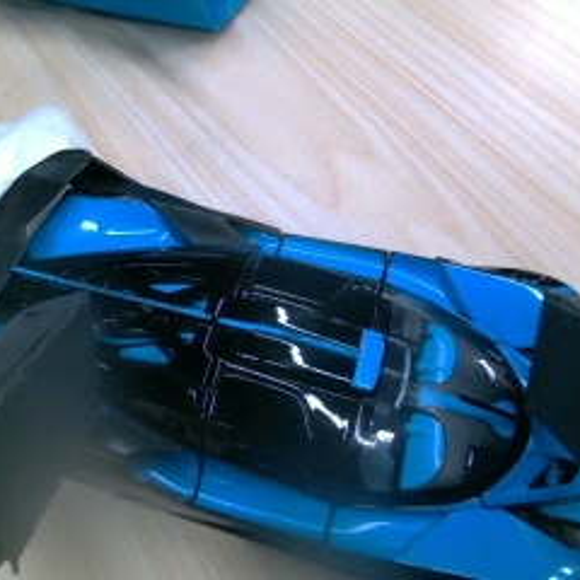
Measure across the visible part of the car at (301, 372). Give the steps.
Real size: about 6.2 cm
Opposite edges: (260, 529), (336, 241)
Size in the image = sqrt((336 - 260)^2 + (529 - 241)^2) = 298 px
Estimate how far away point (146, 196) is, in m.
0.120
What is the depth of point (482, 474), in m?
0.094
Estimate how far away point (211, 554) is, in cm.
10.9
